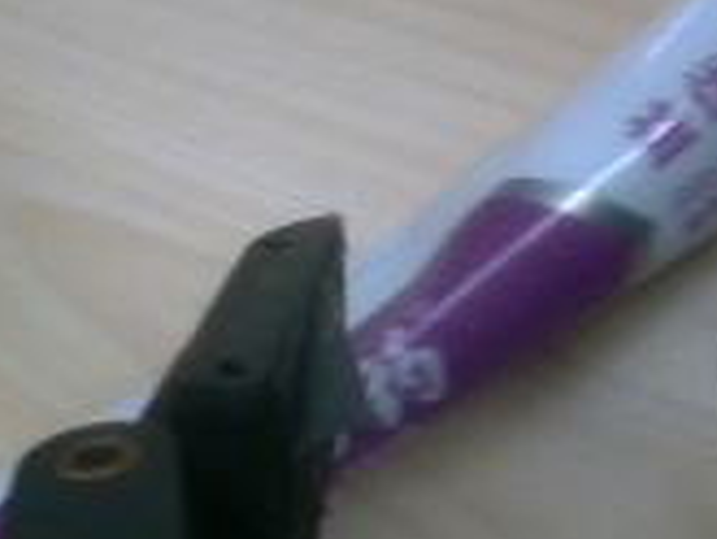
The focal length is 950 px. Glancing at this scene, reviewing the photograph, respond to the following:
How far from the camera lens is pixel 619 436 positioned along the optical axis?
0.144 metres

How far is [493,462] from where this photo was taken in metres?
0.148

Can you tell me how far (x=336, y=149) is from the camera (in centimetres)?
17.1

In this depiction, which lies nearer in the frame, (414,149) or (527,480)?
(527,480)

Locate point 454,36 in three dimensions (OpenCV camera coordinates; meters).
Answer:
(0.018, -0.043, 0.171)

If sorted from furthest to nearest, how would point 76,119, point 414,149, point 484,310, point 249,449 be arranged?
point 76,119
point 414,149
point 484,310
point 249,449

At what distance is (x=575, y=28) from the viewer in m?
0.166

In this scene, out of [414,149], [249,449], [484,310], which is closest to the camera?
[249,449]

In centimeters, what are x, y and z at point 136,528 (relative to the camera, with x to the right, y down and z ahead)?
(-1.4, 1.7, 6.4)

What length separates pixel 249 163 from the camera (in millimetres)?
174

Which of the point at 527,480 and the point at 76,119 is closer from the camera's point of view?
the point at 527,480

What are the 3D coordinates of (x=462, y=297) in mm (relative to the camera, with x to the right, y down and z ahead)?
(15, 4, 134)

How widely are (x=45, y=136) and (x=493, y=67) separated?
87mm

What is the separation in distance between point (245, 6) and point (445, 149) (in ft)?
0.170

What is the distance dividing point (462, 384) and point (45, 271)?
8.5 centimetres

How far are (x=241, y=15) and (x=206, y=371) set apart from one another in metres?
0.124

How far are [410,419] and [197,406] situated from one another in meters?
0.067

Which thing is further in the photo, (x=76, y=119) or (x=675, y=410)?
(x=76, y=119)

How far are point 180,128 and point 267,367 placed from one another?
114 millimetres

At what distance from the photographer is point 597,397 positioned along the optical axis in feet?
0.480

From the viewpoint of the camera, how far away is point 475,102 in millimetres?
167

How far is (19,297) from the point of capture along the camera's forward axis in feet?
0.586

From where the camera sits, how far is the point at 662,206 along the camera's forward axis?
0.135m
